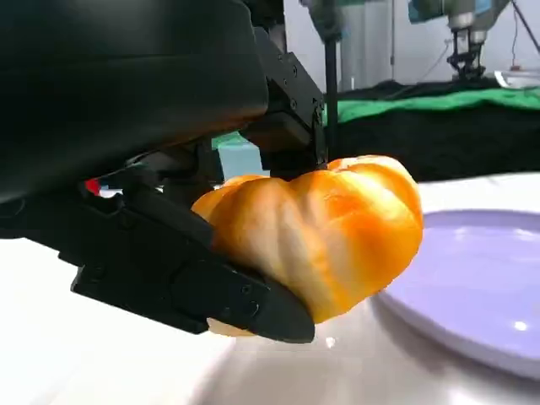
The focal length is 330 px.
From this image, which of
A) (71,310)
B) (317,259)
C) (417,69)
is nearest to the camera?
(317,259)

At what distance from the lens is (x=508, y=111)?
0.687 meters

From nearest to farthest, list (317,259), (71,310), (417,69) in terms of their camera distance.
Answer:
(317,259)
(71,310)
(417,69)

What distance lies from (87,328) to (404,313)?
226 millimetres

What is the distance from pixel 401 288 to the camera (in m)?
0.241

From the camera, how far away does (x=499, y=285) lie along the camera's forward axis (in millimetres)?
236

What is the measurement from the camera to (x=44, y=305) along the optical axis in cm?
29.0

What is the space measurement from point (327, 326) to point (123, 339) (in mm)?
143

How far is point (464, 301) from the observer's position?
0.223 meters

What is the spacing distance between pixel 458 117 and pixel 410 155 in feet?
0.415

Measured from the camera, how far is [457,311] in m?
0.214

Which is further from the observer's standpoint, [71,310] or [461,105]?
[461,105]

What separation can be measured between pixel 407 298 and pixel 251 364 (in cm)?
11.5

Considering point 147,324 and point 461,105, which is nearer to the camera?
point 147,324

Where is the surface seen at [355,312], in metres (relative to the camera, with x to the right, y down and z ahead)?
(0.056, 0.076, 0.231)

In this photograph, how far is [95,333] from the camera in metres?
0.241

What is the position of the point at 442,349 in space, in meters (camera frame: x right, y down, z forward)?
(0.096, 0.084, 0.189)

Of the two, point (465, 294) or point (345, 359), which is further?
point (465, 294)

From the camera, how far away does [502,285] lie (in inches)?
9.29

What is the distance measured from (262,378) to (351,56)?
1939mm

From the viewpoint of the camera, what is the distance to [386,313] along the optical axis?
226 millimetres

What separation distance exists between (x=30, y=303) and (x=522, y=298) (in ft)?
1.287

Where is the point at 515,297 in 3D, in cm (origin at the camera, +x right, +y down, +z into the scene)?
(16.3, 6.3, 22.1)
